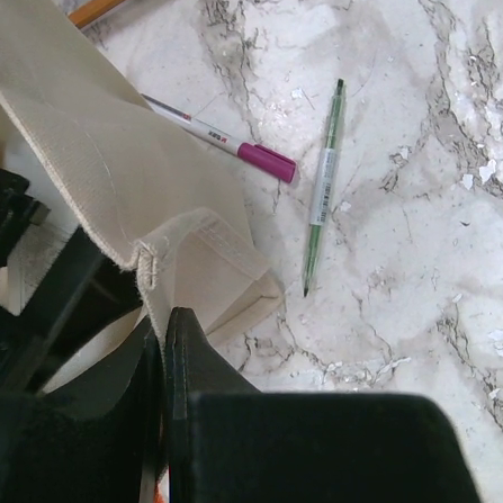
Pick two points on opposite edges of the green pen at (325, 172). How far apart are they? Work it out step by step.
Actual span: about 13.8 cm
Endpoints: (304, 295), (342, 80)
Apparent span = sqrt((342 - 304)^2 + (295 - 80)^2) = 218 px
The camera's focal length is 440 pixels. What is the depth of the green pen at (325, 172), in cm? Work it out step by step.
Distance = focal length * actual span / apparent span = 440 * 13.8 / 218 = 27.9 cm
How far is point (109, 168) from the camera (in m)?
0.137
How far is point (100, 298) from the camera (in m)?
0.200
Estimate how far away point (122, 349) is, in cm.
10.4
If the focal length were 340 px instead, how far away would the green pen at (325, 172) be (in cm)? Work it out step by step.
Distance = focal length * actual span / apparent span = 340 * 13.8 / 218 = 21.5 cm
